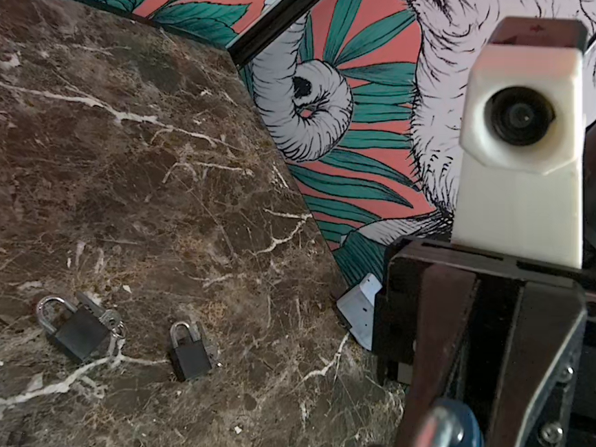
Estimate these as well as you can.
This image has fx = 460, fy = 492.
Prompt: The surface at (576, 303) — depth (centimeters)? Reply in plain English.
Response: The distance between the lens and the surface at (576, 303) is 13.5 cm.

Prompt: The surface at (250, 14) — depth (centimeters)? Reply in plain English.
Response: The distance between the lens and the surface at (250, 14) is 81.0 cm.

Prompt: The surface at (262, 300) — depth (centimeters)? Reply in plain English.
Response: The distance between the lens and the surface at (262, 300) is 57.5 cm.

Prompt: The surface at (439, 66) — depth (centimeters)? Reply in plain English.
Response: The distance between the lens and the surface at (439, 66) is 70.5 cm.

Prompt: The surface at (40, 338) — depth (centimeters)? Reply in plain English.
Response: The distance between the lens and the surface at (40, 338) is 38.4 cm.

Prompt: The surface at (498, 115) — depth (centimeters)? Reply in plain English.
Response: The distance between the lens and the surface at (498, 115) is 12.9 cm.

